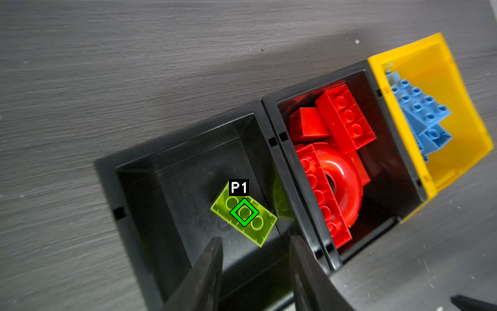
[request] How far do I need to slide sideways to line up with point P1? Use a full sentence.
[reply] The lateral offset of point P1 from the gripper fingertips is 0.3 in to the left.
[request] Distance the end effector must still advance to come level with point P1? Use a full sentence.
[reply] Along the gripper's pointing direction, point P1 lies ahead of the fingertips by 2.6 in.
